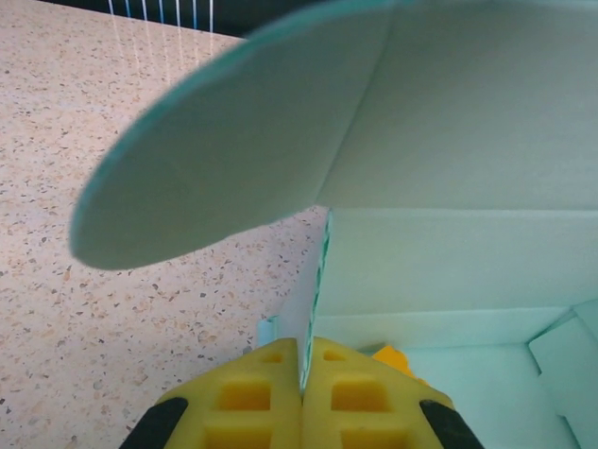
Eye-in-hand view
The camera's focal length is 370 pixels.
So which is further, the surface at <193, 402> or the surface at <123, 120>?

The surface at <123, 120>

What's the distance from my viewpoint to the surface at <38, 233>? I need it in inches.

8.1 in

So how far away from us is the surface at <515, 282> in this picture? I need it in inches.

5.3 in

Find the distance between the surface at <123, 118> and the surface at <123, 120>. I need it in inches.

0.1 in

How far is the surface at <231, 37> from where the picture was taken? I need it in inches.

16.0 in

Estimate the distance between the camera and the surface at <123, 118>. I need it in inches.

11.1 in

